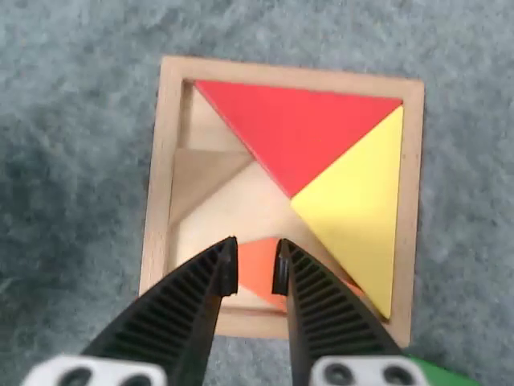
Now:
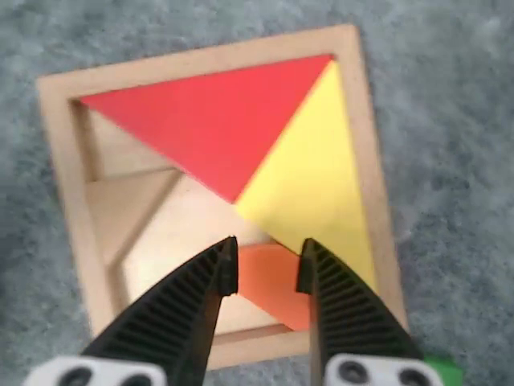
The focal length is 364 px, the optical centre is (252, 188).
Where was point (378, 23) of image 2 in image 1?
[435, 82]
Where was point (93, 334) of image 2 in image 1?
hidden
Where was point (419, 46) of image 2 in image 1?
[466, 105]
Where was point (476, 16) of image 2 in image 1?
[513, 89]
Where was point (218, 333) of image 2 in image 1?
[265, 320]
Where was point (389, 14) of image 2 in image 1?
[444, 77]
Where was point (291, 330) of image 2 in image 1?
hidden
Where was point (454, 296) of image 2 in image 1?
[475, 319]
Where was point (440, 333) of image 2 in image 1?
[460, 351]
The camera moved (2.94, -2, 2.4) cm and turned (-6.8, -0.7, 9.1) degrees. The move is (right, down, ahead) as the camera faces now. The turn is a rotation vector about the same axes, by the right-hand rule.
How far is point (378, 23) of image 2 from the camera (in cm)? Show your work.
Same point in image 1: (435, 82)
Lens distortion: small
With the camera's turn undone = (435, 82) rotated by (6.8, 0.7, -9.1) degrees = (426, 2)
Shift in x = 426 − 378 = 48 px
Pixels from centre = 426 − 252 = 174 px
Depth = (focal length × move right − pixels from centre × move ahead) / shift = (364 × 2.94 − 174 × 2.4) / 48 = (1070.16 − 417.6) / 48 = 652.56 / 48 = 13.6 cm
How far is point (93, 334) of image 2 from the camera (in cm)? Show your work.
Same point in image 1: hidden, so can't triangulate
Depth ≈ 14.6 cm
